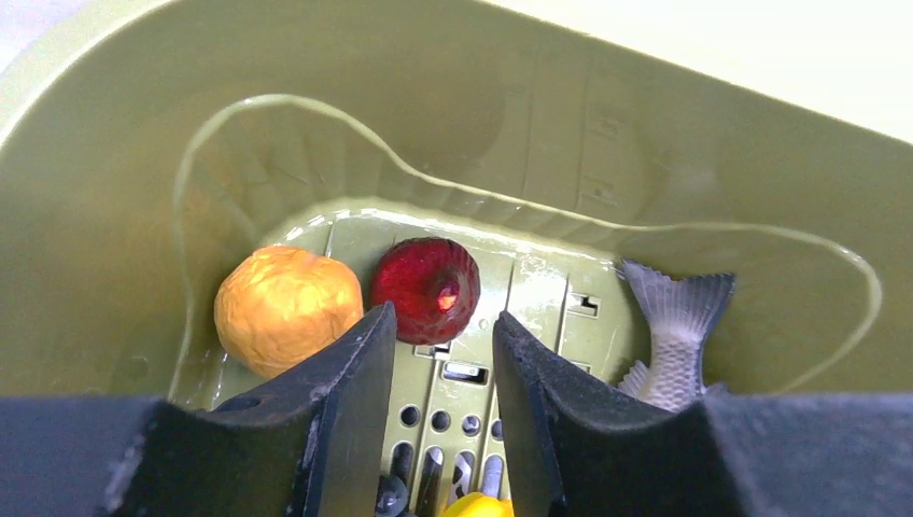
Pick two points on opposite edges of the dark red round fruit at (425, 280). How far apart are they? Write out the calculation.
Physical size ≈ 4.6 cm
Endpoints: (425, 237), (425, 344)
Size in pixels = 344 − 237 = 107 px
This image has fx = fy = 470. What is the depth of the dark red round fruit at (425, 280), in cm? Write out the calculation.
Distance from the camera = focal length × physical size ÷ size in pixels = 470 × 4.6 ÷ 107 = 20.2 cm
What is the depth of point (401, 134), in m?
0.170
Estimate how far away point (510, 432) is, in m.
0.102
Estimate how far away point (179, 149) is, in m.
0.122
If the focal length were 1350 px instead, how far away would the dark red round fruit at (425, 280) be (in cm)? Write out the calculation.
Distance from the camera = focal length × physical size ÷ size in pixels = 1350 × 4.6 ÷ 107 = 58.0 cm
